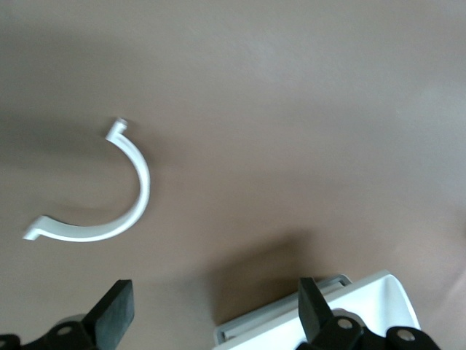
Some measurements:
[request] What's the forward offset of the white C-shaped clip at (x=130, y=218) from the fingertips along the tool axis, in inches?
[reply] 8.6
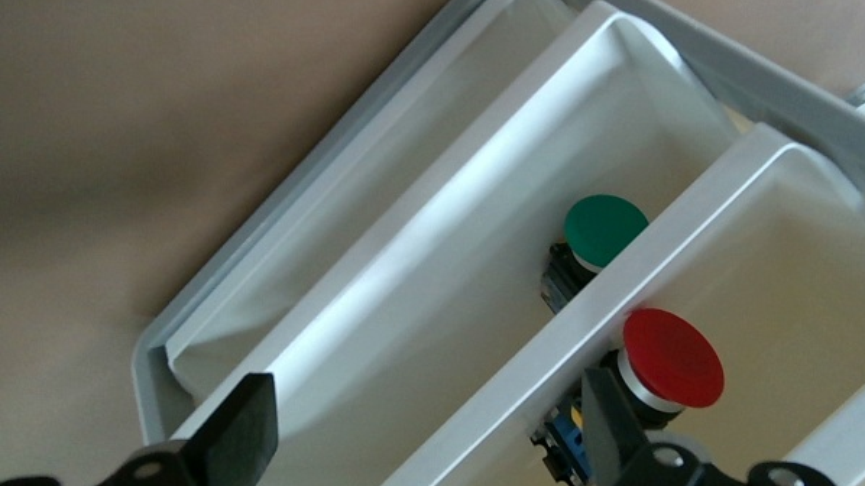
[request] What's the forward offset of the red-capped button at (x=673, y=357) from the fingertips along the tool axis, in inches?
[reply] 1.2
